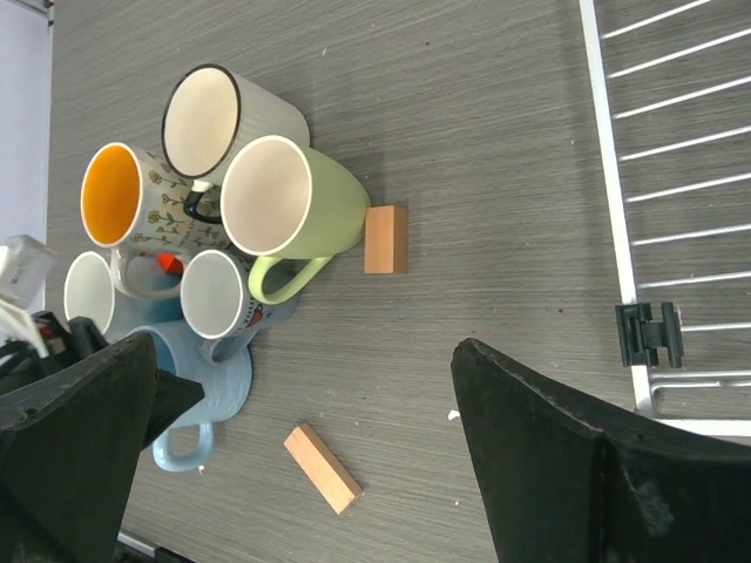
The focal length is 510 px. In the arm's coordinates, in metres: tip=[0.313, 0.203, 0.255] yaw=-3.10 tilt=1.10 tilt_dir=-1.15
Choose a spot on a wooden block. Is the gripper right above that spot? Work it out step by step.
Wooden block: at (310, 452)
Going straight down, the gripper lands at: (515, 342)
Offset right in the picture: about -0.164 m
Offset up in the picture: about -0.091 m
Picture right, in the arm's axes = (cos(yaw), sin(yaw)) = (cos(-3.10), sin(-3.10)) = (-0.999, -0.042)
Picture up, in the arm's axes = (-sin(yaw), cos(yaw)) = (0.042, -0.999)
Move = offset right * picture right + offset up * picture up = -0.164 * (-0.999, -0.042) + (-0.091) * (0.042, -0.999) = (0.160, 0.098) m
Target = tip + move = (0.313, 0.203) + (0.160, 0.098) = (0.473, 0.301) m
Distance to move = sqrt(0.160^2 + 0.098^2) = 0.188 m
Lined up (within 0.02 m)? 0.188 >= 0.02, so no
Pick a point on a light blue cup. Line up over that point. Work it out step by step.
Light blue cup: at (224, 378)
Going straight down, the gripper lands at: (515, 342)
Offset right in the picture: about -0.238 m
Offset up in the picture: about -0.031 m
Picture right, in the arm's axes = (cos(yaw), sin(yaw)) = (cos(-3.10), sin(-3.10)) = (-0.999, -0.042)
Picture up, in the arm's axes = (-sin(yaw), cos(yaw)) = (0.042, -0.999)
Move = offset right * picture right + offset up * picture up = -0.238 * (-0.999, -0.042) + (-0.031) * (0.042, -0.999) = (0.236, 0.041) m
Target = tip + move = (0.313, 0.203) + (0.236, 0.041) = (0.549, 0.244) m
Distance to move = sqrt(0.236^2 + 0.041^2) = 0.240 m
Lined up before the move (within 0.02 m)? 0.240 >= 0.02, so no
